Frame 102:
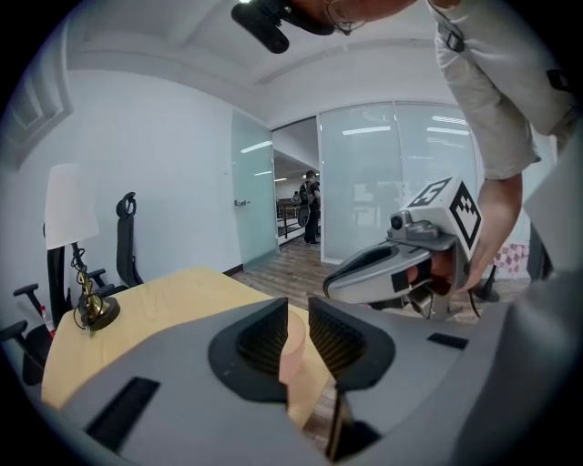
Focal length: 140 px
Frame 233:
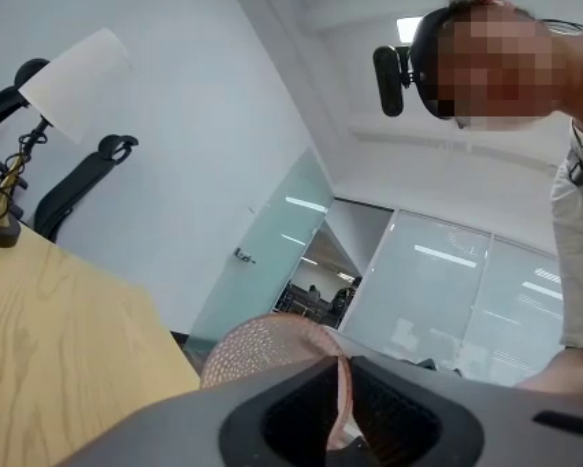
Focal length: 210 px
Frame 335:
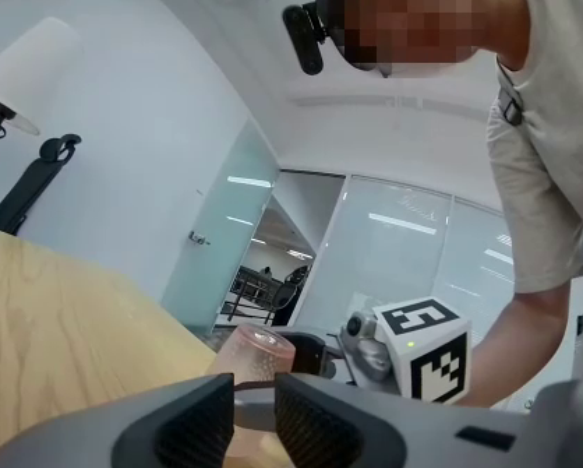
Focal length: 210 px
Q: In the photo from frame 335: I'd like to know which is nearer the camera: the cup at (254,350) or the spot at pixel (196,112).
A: cup at (254,350)
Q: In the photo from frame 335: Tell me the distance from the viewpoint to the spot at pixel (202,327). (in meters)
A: 2.10
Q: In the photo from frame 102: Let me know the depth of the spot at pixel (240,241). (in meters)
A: 1.89
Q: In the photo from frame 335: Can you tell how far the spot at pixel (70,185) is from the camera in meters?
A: 0.89
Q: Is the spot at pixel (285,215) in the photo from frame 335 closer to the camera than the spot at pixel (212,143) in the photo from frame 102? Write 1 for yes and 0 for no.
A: 0
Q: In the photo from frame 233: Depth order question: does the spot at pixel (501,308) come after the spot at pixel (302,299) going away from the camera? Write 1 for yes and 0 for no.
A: 0
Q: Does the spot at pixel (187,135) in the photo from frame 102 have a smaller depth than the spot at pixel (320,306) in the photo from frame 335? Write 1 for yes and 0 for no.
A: 1
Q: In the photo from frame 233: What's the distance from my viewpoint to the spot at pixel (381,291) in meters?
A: 1.85
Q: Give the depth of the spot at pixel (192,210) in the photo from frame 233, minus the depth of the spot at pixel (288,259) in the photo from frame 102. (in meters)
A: -0.76
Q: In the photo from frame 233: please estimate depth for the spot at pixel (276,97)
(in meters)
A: 1.86
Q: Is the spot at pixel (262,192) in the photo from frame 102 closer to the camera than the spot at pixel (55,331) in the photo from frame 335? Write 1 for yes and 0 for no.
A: 0
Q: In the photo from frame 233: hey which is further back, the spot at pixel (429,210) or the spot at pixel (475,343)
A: spot at pixel (429,210)
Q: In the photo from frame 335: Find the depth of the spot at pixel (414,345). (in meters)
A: 0.11
